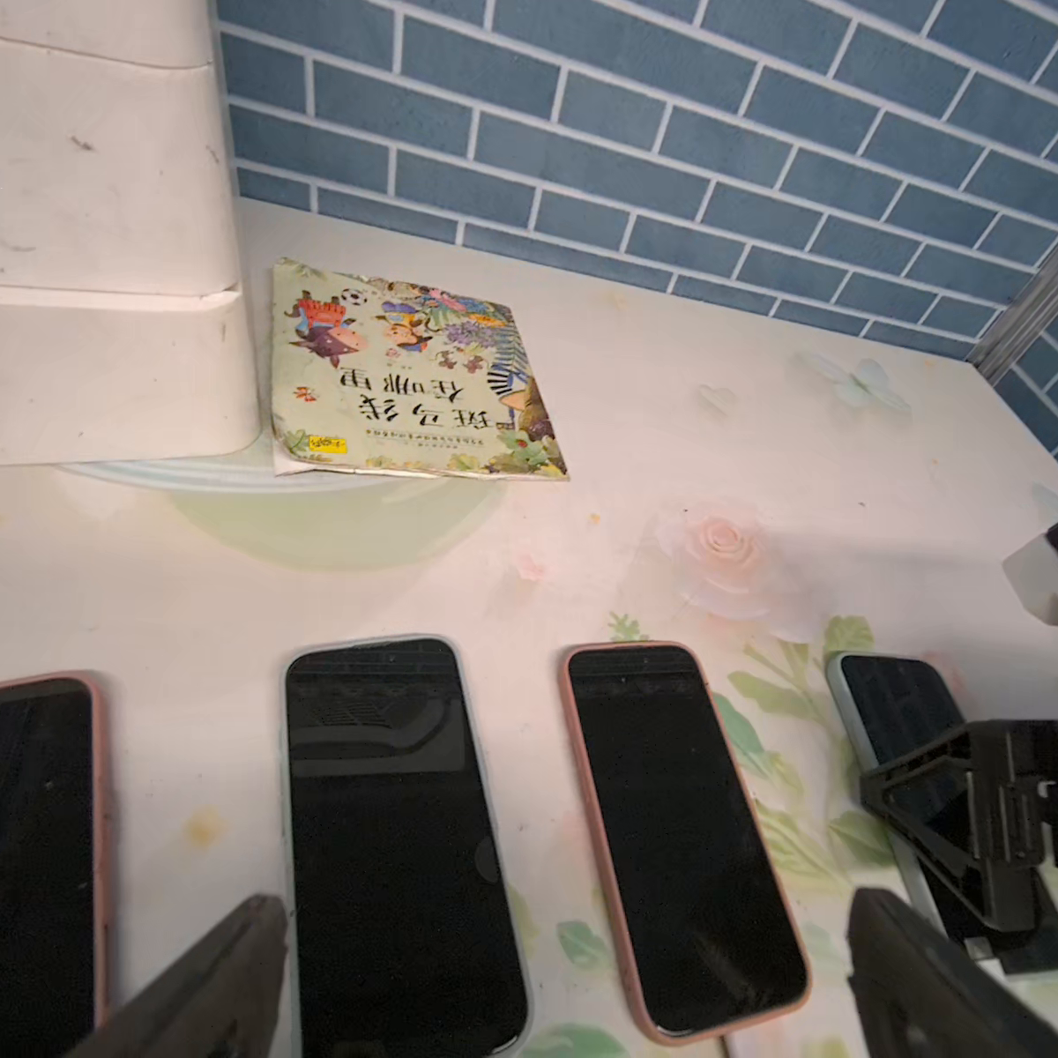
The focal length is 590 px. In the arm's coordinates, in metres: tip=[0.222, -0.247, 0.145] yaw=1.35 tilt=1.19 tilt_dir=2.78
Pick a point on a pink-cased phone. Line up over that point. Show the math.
Pink-cased phone: at (571, 714)
Going straight down, the gripper lands at: (442, 1000)
Error right in the picture ≈ 0.045 m
Error up in the picture ≈ 0.099 m
Picture right, in the arm's axes = (cos(yaw), sin(yaw)) = (cos(1.35), sin(1.35)) = (0.219, 0.976)
Picture up, in the arm's axes = (-sin(yaw), cos(yaw)) = (-0.976, 0.219)
Move = error right * picture right + error up * picture up = 0.045 * (0.219, 0.976) + 0.099 * (-0.976, 0.219) = (-0.087, 0.066) m
New position = tip + move = (0.222, -0.247) + (-0.087, 0.066) = (0.135, -0.181) m
Distance to move = sqrt((-0.087)^2 + 0.066^2) = 0.109 m
Lined up before the move (within 0.02 m)? 0.109 >= 0.02, so no
